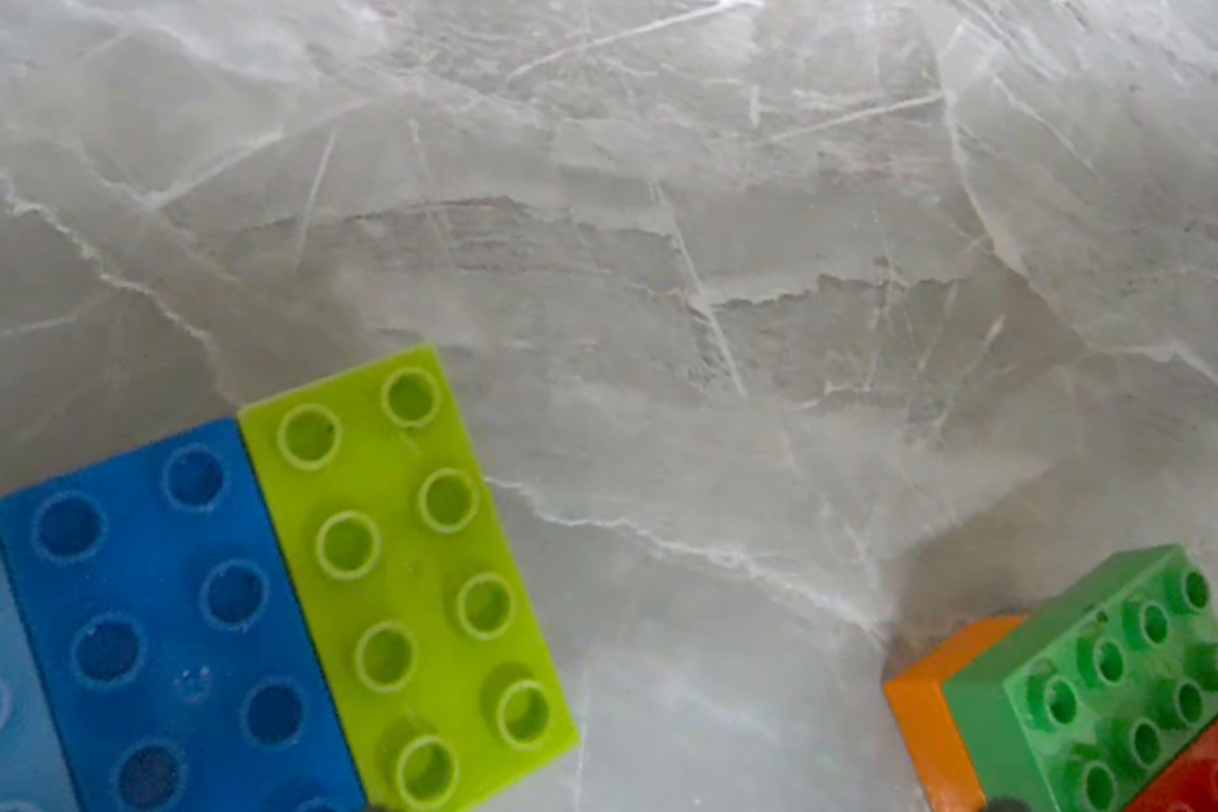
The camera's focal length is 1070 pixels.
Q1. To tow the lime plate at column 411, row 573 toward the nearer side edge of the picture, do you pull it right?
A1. no

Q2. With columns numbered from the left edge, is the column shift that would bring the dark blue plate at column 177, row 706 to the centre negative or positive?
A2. positive

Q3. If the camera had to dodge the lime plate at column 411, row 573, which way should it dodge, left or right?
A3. right

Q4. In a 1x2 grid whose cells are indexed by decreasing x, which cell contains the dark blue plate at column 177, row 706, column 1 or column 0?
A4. column 1

